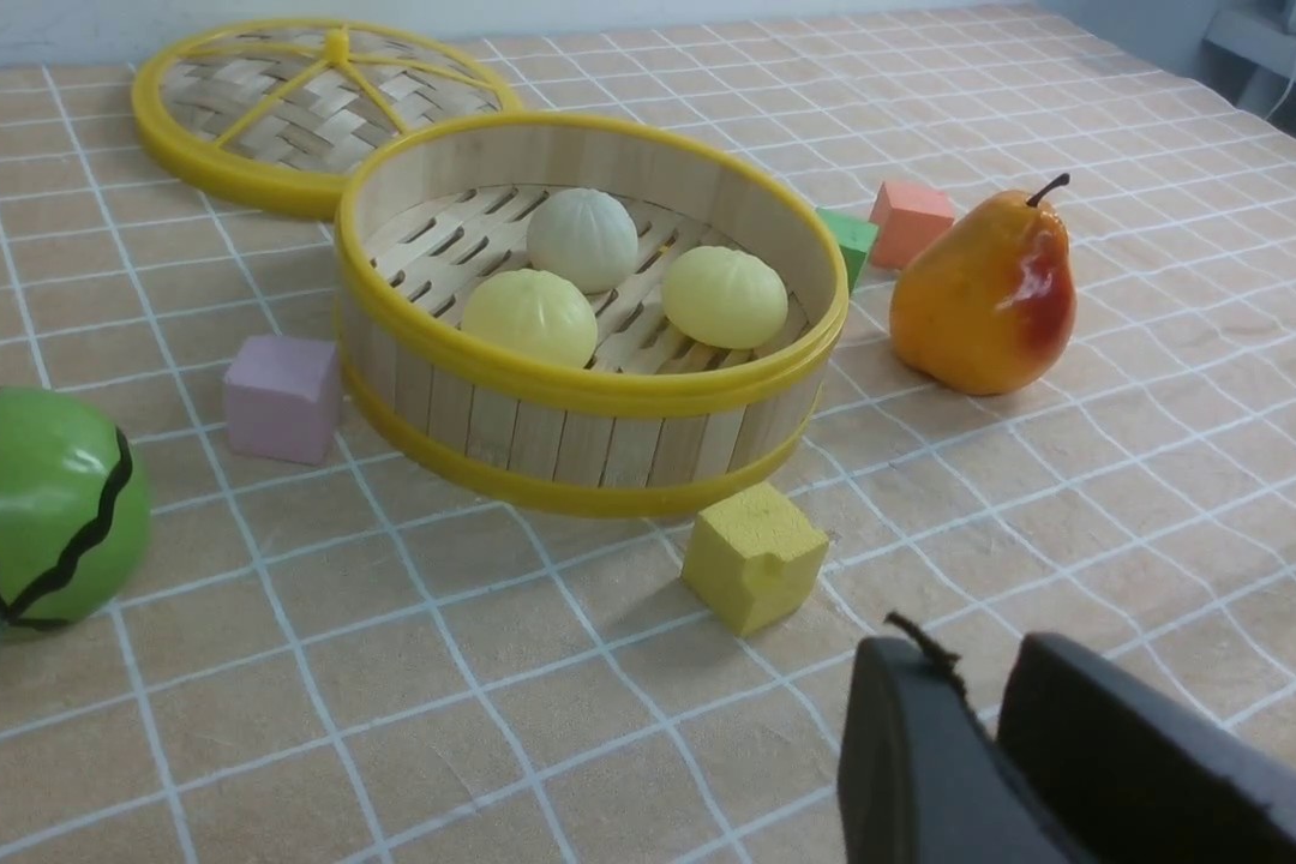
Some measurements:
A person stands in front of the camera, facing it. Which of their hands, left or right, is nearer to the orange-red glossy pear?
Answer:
left
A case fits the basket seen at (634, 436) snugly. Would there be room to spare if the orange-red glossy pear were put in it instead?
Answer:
yes
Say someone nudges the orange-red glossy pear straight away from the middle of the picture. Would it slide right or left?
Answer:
right
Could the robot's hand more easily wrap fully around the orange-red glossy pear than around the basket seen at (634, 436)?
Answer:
yes
